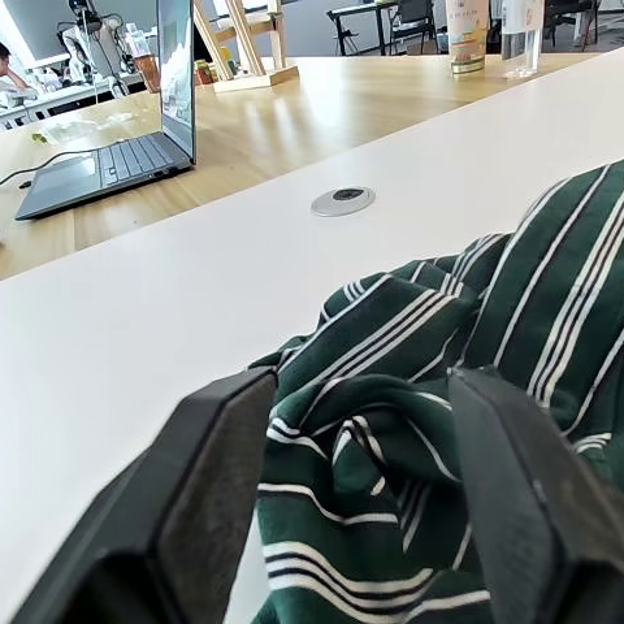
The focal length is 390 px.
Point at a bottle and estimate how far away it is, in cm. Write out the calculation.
Location: (516, 55)
Endpoints: (502, 39), (541, 39)
Size in pixels = 541 - 502 = 39 px
True size ~ 5.5 cm
Depth = focal length * true size / size in pixels = 390 * 5.5 / 39 = 55.0 cm
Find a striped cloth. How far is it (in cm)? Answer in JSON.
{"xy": [577, 302], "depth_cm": 15.1}
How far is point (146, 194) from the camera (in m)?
0.51
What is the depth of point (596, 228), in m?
0.17
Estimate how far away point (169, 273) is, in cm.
32.5
